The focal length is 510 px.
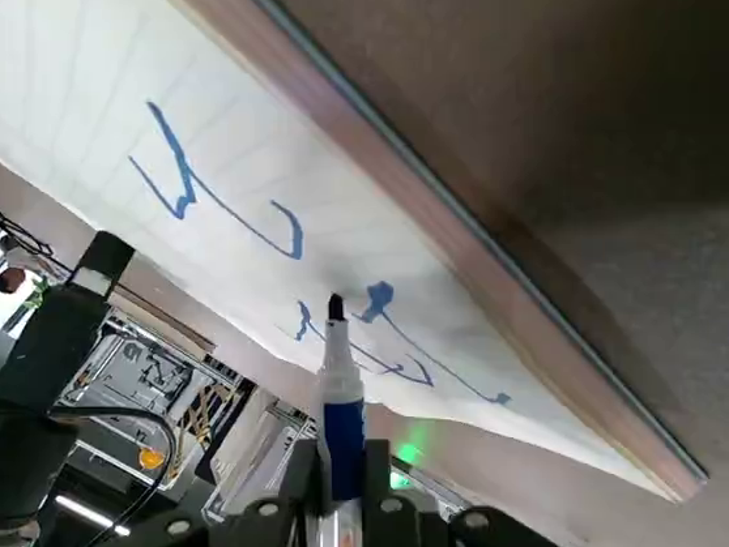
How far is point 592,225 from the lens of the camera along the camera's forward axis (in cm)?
6.8

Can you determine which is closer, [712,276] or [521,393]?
[712,276]

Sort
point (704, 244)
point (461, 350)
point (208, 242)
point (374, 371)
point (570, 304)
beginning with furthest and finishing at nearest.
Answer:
point (374, 371) > point (208, 242) > point (461, 350) > point (570, 304) > point (704, 244)

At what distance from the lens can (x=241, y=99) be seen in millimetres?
74

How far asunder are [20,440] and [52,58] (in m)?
0.251

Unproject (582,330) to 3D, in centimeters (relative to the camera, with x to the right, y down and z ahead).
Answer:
(4.2, 1.1, 9.7)

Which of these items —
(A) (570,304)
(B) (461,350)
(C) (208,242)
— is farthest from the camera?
(C) (208,242)

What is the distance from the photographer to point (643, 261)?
0.226ft

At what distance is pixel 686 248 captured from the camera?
6.3cm

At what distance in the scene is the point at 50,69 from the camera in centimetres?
10.3

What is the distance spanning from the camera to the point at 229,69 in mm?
69

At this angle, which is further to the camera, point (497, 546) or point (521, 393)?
point (521, 393)

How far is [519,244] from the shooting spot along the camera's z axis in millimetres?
81

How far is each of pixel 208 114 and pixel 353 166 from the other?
27mm

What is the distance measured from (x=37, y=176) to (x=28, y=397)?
0.349ft

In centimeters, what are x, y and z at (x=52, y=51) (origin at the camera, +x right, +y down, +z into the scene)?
(-5.8, -4.1, 9.5)

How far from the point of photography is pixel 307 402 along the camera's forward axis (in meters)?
0.766

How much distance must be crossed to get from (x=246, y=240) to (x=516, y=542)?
94mm

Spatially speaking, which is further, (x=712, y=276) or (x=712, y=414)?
(x=712, y=414)

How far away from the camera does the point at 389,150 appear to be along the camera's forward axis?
73 millimetres

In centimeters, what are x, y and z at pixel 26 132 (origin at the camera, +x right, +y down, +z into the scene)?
(-10.4, -4.4, 15.8)

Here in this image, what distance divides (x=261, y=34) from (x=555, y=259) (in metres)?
0.054
